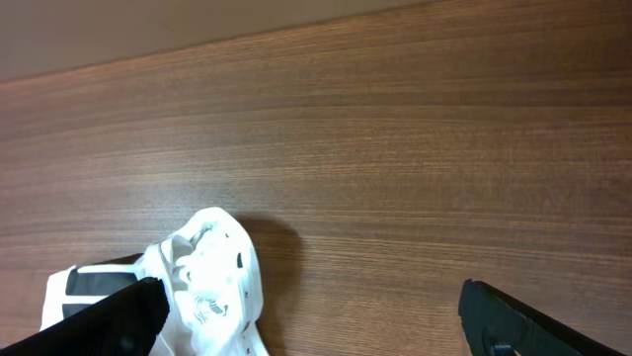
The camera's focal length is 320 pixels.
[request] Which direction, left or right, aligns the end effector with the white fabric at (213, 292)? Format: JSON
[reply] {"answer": "left"}
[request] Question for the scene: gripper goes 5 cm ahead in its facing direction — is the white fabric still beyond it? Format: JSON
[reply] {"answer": true}
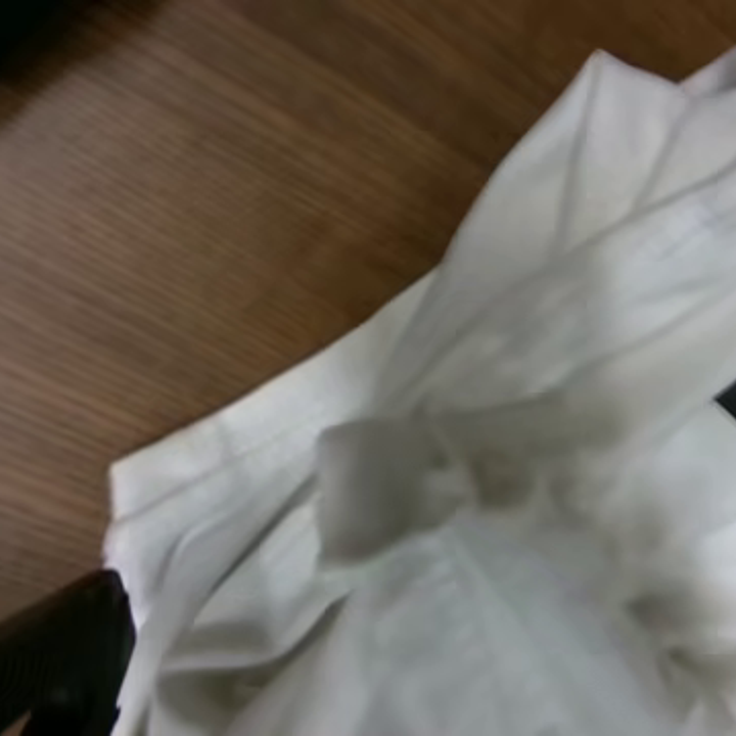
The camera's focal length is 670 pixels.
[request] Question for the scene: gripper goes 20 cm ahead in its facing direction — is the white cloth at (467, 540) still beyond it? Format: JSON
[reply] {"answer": false}
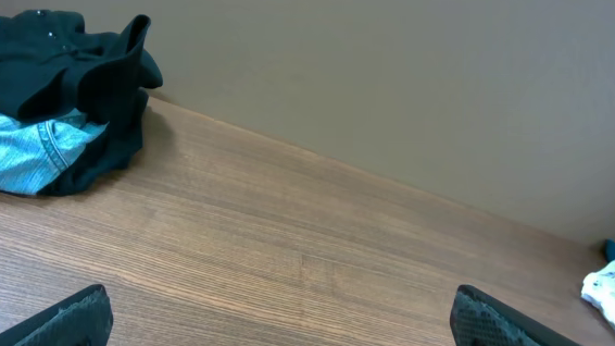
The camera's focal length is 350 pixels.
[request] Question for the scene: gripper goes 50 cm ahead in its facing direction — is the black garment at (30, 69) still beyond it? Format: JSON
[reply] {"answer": false}
